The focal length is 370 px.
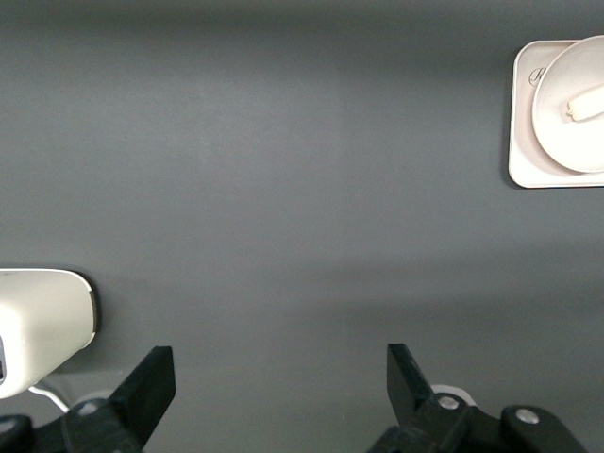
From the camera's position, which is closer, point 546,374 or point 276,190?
point 276,190

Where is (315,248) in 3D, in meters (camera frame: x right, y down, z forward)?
(0.017, 0.029, 0.597)

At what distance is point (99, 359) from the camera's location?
2.008ft

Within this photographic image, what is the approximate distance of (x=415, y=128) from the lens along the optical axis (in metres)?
0.575

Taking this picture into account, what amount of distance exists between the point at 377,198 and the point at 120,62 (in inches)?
17.63

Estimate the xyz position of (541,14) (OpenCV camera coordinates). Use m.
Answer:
(0.363, -0.332, 0.558)

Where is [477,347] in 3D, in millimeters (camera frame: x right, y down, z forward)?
(297, 202, 626)

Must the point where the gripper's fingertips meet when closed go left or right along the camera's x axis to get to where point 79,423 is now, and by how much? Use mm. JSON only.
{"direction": "left", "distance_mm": 52}

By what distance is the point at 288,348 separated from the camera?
2.029ft

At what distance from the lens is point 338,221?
59.2cm

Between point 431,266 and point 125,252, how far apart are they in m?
0.502

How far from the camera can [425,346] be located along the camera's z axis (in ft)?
2.048

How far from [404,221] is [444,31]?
0.298 meters

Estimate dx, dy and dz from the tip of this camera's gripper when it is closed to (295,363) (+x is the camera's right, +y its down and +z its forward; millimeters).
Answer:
(-5, 165, 458)

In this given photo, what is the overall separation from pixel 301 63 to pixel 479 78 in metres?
0.280

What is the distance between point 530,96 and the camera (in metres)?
0.573

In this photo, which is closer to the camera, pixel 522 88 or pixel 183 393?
pixel 522 88

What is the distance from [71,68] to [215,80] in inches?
8.59

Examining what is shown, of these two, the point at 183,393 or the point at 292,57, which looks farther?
the point at 183,393

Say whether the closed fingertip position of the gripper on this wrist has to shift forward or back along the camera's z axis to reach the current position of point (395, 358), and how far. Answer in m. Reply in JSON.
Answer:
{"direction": "back", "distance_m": 0.029}

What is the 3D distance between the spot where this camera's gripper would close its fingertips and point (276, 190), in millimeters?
438

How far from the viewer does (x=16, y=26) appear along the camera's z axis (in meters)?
0.539

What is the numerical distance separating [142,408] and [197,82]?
1.745 feet

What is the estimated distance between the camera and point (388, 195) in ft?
1.930

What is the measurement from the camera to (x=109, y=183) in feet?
1.882
